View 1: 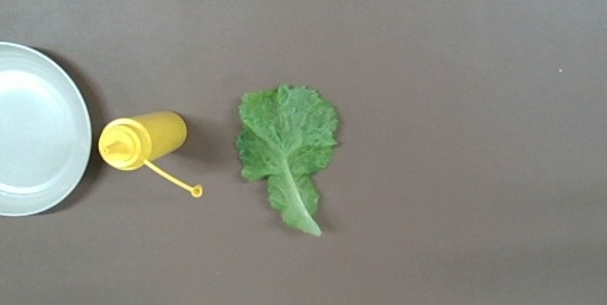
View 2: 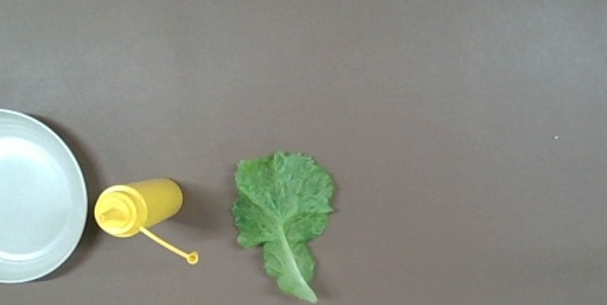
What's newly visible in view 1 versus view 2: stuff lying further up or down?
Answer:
Down.
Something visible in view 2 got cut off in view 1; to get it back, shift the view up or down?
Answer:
Up.
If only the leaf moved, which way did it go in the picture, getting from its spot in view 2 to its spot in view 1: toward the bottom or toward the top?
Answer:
Toward the top.
